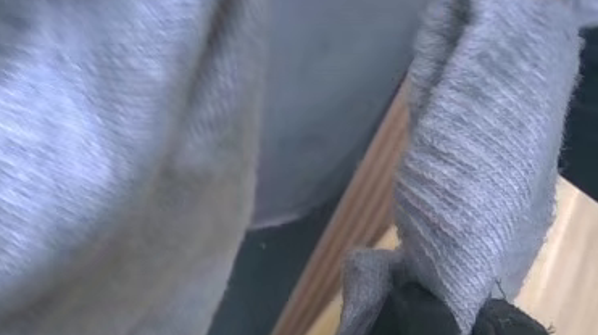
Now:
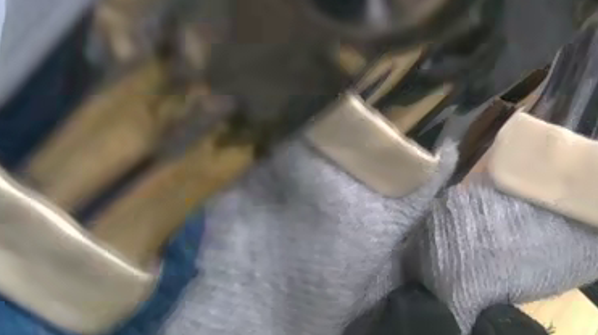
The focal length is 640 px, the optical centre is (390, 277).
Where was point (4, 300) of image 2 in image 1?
out of view
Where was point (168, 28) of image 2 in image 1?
out of view
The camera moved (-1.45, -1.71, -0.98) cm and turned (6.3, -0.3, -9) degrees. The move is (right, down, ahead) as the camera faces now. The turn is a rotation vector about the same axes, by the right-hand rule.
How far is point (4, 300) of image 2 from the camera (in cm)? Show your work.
In image 1: out of view, so can't triangulate
Depth by eye ~ 6.0 cm
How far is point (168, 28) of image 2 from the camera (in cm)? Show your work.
In image 1: out of view, so can't triangulate
Depth by eye ~ 6.2 cm
